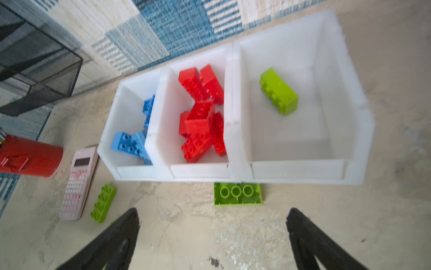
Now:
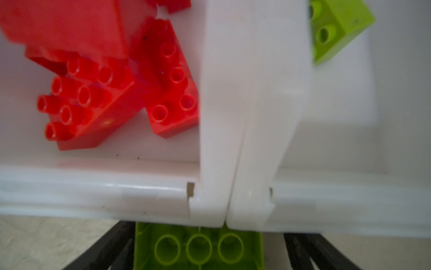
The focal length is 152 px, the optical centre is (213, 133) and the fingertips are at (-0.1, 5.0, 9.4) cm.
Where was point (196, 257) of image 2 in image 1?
[235, 194]
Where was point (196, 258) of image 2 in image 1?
[235, 194]
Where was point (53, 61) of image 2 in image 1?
[186, 135]
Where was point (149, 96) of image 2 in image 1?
[214, 140]
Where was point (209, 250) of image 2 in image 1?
[239, 192]
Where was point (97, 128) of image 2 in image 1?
[199, 153]
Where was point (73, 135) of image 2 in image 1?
[192, 156]
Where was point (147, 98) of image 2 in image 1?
[213, 141]
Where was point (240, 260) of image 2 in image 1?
[252, 195]
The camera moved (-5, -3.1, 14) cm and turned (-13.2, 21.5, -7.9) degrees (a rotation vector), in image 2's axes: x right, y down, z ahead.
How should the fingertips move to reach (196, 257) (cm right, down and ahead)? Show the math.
Same point in image 1: (235, 194)
Lens distortion: small
With the camera's turn undone = (235, 194) rotated by (13.2, -21.5, 7.9) degrees = (171, 155)
Disparity in y = 155 - 257 = -102 px
Pixels from centre = 155 - 133 = 22 px
Depth = (focal length * move down - pixels from centre * move ahead) / disparity = (152 * (-3.1) - 22 * 14) / (-102) = (-471.2 - 308) / (-102) = -779.2 / (-102) = 7.6 cm
Right of the camera ~ -0.9 cm
Down from the camera ~ 5.9 cm
From the fingertips = (right, down, depth) - fingertips = (-0.9, 5.9, 7.6) - (-0.1, 5.0, 9.4) = (-0.8, 0.9, -1.8) cm
If I closed now, would that point be between the fingertips? yes
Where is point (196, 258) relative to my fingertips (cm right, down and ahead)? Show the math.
Same point in image 1: (235, 194)
Lens distortion: small
With the camera's turn undone = (235, 194) rotated by (13.2, -21.5, 7.9) degrees = (171, 155)
Disparity in y = 155 - 258 = -103 px
Pixels from centre = 155 - 133 = 22 px
Depth = (focal length * move down - pixels from centre * move ahead) / disparity = (152 * (-3.1) - 22 * 14) / (-103) = (-471.2 - 308) / (-103) = -779.2 / (-103) = 7.6 cm
Right of the camera ~ -0.9 cm
Down from the camera ~ 5.8 cm
From the fingertips = (right, down, depth) - fingertips = (-0.9, 5.8, 7.6) - (-0.1, 5.0, 9.4) = (-0.8, 0.8, -1.8) cm
If I closed now, would that point be between the fingertips? yes
